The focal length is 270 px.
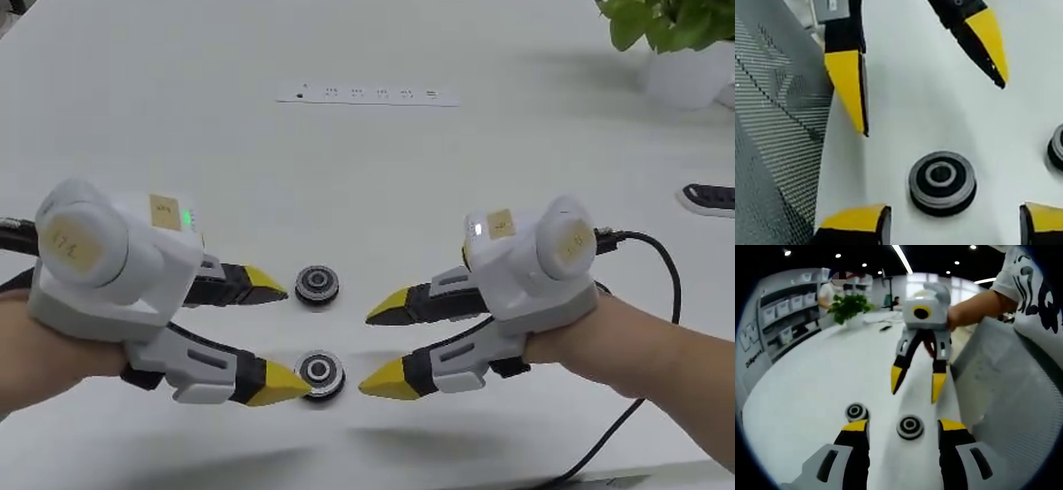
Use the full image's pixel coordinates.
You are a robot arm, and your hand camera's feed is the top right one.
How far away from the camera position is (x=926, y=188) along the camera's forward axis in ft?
0.532

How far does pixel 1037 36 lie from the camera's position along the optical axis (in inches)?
11.69

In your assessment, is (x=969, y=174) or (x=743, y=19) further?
(x=743, y=19)

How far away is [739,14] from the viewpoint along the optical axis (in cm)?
21.7

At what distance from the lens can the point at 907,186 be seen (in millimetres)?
187

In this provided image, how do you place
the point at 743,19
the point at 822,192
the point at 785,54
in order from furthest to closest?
the point at 785,54
the point at 743,19
the point at 822,192

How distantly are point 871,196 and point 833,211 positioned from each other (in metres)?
0.030

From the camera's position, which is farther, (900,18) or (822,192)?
(900,18)

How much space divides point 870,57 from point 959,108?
0.153 metres

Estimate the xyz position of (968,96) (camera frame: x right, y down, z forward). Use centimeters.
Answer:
(6.4, -2.4, 24.3)

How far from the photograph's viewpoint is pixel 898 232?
0.530 ft

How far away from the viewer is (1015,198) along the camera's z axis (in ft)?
0.520

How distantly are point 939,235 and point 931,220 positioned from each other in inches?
0.47

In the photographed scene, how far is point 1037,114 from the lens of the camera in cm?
20.5

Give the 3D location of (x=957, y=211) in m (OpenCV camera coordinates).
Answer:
(0.035, 0.056, 0.159)

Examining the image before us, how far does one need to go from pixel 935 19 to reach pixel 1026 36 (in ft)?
0.476

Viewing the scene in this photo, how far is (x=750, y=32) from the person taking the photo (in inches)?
8.90

